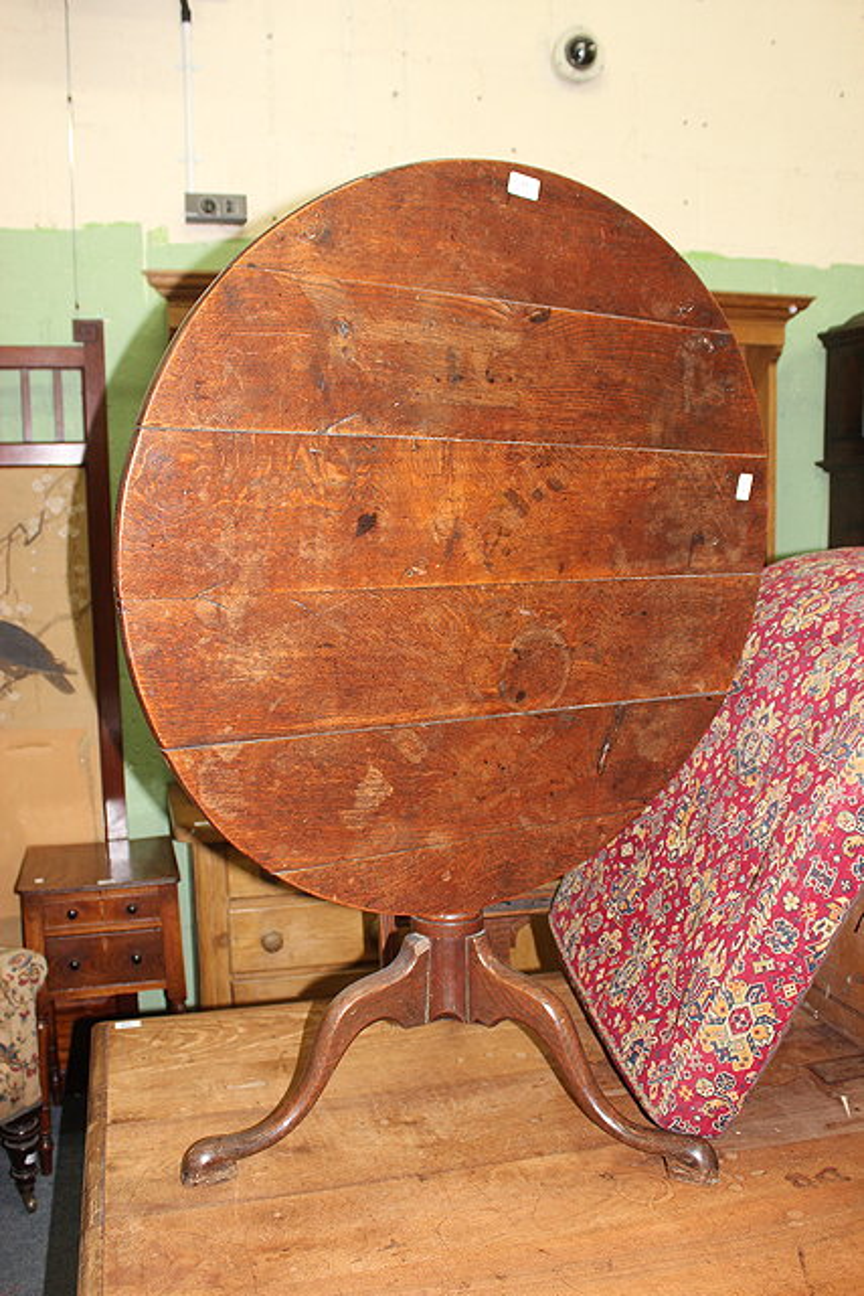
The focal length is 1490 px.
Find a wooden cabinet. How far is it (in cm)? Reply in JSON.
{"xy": [100, 936], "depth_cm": 309.0}
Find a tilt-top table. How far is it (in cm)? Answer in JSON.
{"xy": [442, 574], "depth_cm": 166.2}
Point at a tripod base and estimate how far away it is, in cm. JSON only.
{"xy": [460, 995], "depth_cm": 185.1}
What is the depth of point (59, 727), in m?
3.36
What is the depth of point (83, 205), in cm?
329.1
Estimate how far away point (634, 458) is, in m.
1.76
